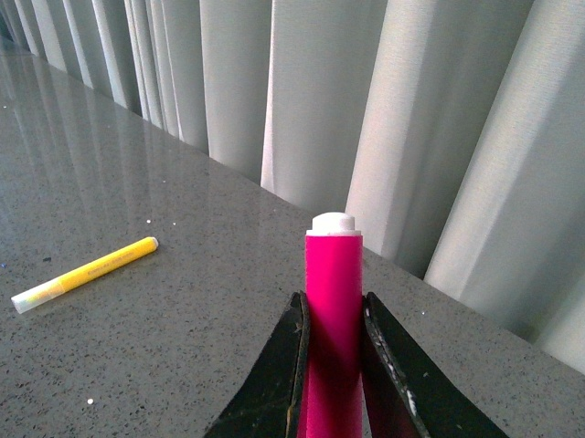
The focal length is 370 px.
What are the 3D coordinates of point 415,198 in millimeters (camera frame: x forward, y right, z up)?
(402, 135, 28)

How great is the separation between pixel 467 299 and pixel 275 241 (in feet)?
0.710

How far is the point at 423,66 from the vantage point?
303 millimetres

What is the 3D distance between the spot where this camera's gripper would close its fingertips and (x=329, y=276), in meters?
0.017

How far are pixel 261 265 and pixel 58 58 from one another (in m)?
1.022

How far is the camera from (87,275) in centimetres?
34.3

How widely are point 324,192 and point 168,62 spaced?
1.087 ft

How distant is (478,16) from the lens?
299 millimetres

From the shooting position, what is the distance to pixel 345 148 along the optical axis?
0.449m

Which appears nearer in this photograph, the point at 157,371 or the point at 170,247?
the point at 157,371

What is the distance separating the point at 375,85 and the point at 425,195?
5.27 inches

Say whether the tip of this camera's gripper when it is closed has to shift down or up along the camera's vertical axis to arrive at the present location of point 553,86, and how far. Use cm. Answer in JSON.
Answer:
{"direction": "up", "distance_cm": 11.5}

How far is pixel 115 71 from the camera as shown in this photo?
2.451ft

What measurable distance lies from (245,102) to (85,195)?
0.824 feet

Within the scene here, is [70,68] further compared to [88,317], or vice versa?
[70,68]

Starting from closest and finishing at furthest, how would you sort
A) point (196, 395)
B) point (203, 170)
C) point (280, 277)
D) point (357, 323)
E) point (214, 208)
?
point (357, 323) → point (196, 395) → point (280, 277) → point (214, 208) → point (203, 170)

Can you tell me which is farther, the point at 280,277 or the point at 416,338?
the point at 280,277

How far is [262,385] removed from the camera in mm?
65

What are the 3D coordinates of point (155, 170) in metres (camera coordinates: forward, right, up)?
(0.553, -0.209, 0.082)

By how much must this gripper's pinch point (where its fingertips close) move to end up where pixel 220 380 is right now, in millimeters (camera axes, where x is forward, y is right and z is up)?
(173, -62, -96)

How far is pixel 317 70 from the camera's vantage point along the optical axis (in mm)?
406

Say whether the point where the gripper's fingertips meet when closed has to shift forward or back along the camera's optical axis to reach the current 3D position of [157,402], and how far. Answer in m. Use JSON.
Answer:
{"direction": "forward", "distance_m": 0.155}

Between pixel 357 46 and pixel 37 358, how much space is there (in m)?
0.408

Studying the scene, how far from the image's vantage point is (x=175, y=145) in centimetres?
63.6

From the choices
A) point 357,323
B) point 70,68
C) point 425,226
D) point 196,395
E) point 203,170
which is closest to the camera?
point 357,323

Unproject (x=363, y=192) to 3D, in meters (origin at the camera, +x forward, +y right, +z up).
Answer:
(0.407, 0.079, 0.034)

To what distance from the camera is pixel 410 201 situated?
1.317 feet
